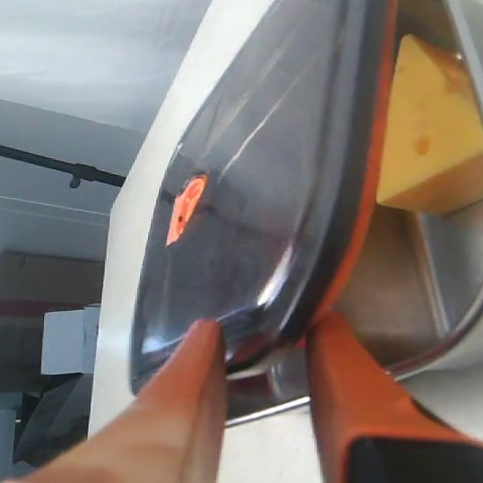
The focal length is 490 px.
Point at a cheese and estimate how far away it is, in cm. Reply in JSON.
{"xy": [432, 121], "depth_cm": 18.0}
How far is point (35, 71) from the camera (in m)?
0.761
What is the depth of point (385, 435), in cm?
7.0
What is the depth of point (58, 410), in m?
1.587
